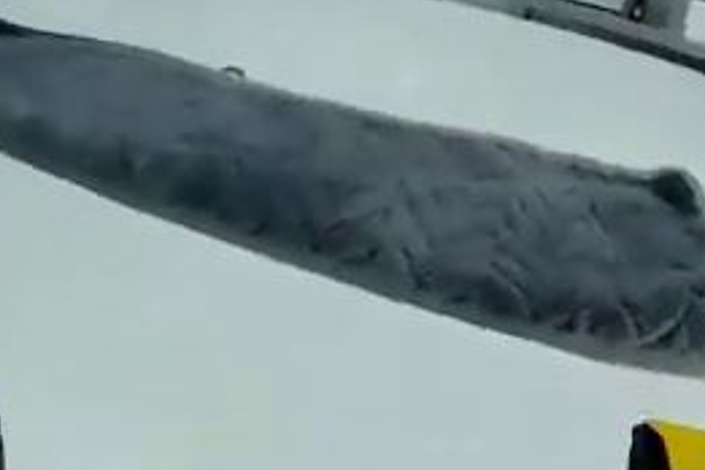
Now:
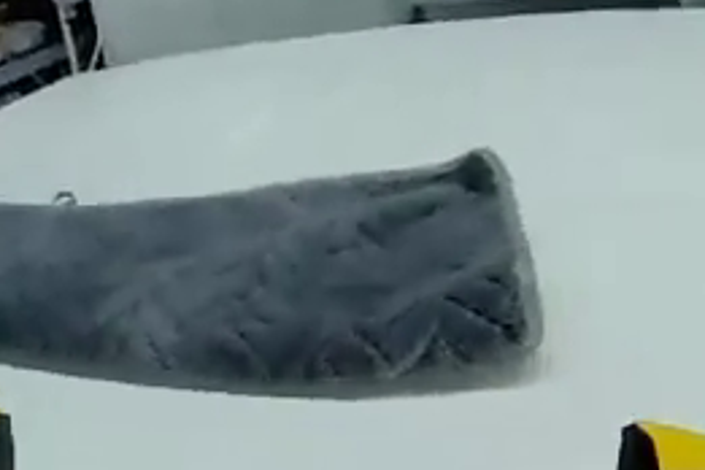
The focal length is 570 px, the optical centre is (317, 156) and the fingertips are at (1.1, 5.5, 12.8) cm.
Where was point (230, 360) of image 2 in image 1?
[492, 295]
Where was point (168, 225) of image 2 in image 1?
[382, 139]
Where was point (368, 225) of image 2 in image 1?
[597, 206]
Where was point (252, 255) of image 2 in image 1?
[499, 198]
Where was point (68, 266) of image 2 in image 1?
[272, 148]
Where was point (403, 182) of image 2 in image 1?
[609, 175]
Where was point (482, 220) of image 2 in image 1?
[685, 232]
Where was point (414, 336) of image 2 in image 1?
[663, 316]
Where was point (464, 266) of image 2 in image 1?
[690, 268]
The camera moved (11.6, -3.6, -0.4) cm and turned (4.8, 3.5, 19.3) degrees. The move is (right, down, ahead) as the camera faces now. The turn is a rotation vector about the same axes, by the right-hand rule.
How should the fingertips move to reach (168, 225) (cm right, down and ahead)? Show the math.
Match in image 1: (382, 139)
Lens distortion: small
Corrected for the turn = (382, 139) rotated by (-4.8, -3.5, -19.3) degrees = (346, 171)
Shift in x = 346 - 168 = 178 px
Pixels from centre = 346 - 317 = 29 px
Depth = (focal length * move right - pixels from centre * move ahead) / shift = (570 * 11.6 - 29 * (-0.4)) / 178 = (6612 - (-11.6)) / 178 = 6623.6 / 178 = 37.2 cm
Right of the camera ~ -10.0 cm
Down from the camera ~ 4.6 cm
From the fingertips = (right, down, depth) - fingertips = (-10.0, 4.6, 37.2) - (1.1, 5.5, 12.8) = (-11.1, -0.9, 24.4) cm
Would the fingertips close on that exact spot? no
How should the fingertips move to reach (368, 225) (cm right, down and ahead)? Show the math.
Match in image 1: (597, 206)
Lens distortion: too large to triangulate
Depth by eye ~ 32.0 cm
Right of the camera = (x - centre x) * depth / focal length = (368 - 317) * 32.0 / 570 = 2.9 cm
Down from the camera = (y - centre y) * depth / focal length = (225 - 156) * 32.0 / 570 = 3.9 cm
From the fingertips = (right, down, depth) - fingertips = (2.9, 3.9, 32.0) - (1.1, 5.5, 12.8) = (1.8, -1.6, 19.2) cm
Would the fingertips close on that exact spot? no
